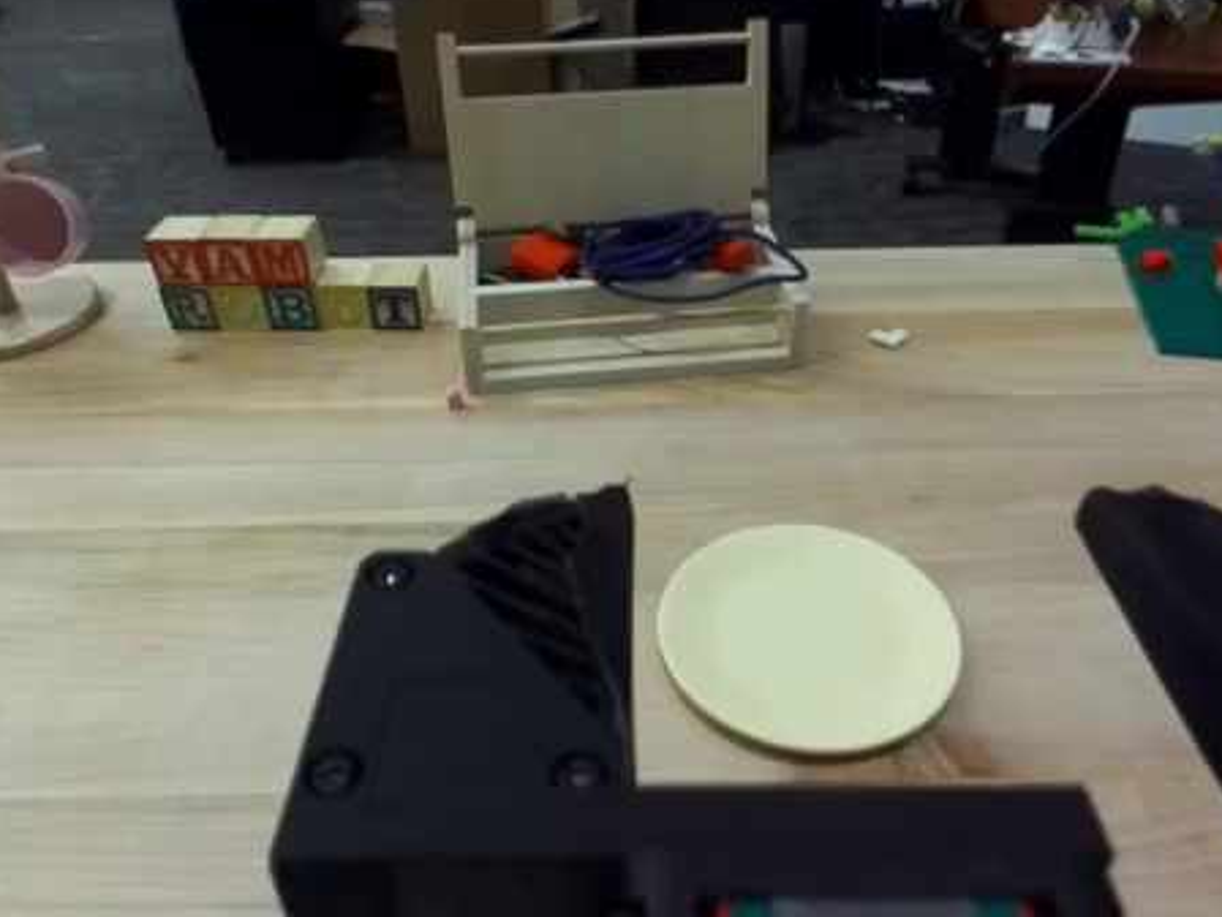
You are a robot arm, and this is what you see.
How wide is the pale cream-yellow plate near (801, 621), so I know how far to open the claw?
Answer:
Just about 11.4 cm.
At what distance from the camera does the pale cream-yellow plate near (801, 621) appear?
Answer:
It's roughly 39.0 cm from the lens.
